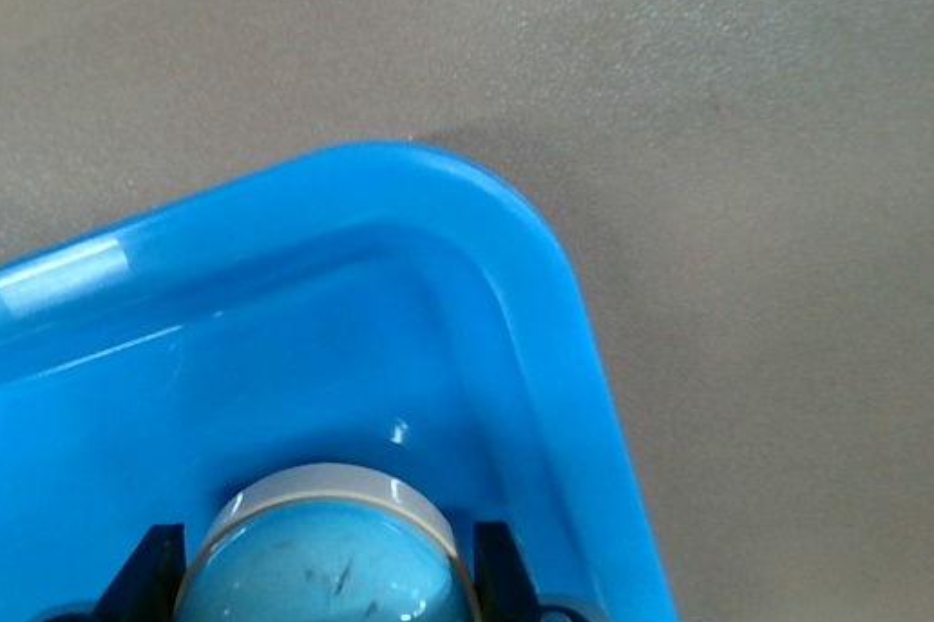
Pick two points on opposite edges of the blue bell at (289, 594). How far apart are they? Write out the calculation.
Actual size ≈ 5.6 cm
Opposite edges: (178, 594), (475, 594)
Size in the image = 475 - 178 = 297 px
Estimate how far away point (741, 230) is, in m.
0.15
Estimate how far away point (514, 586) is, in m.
0.12
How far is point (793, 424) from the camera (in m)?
0.16
